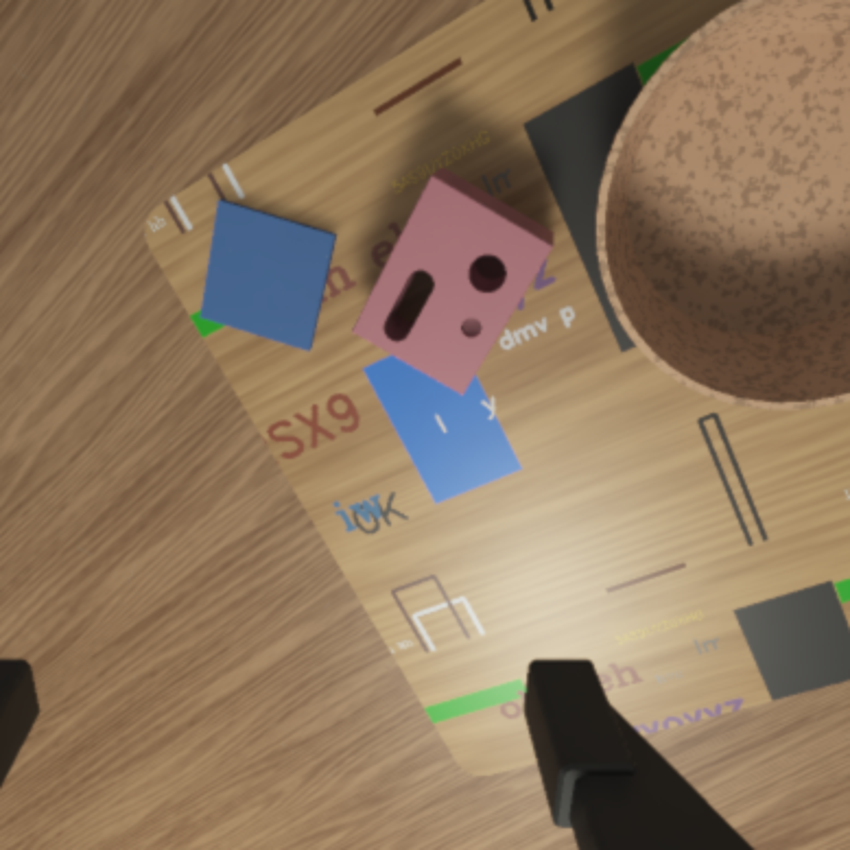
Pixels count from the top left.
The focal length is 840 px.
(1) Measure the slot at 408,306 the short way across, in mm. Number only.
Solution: 12
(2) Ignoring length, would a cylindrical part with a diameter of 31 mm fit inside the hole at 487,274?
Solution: nope
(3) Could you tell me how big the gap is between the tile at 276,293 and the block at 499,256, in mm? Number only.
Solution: 24
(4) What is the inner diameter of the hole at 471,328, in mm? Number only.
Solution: 9
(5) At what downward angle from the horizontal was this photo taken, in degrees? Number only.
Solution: 68
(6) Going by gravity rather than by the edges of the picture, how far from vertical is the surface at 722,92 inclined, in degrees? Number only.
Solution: 90
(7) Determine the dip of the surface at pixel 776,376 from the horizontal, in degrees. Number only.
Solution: 80
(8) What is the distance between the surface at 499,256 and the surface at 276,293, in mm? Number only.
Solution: 120
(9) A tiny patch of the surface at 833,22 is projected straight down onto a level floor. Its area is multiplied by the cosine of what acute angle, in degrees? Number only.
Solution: 71
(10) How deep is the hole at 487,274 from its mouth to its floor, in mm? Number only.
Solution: 32
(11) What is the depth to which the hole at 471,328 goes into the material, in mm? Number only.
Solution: 5
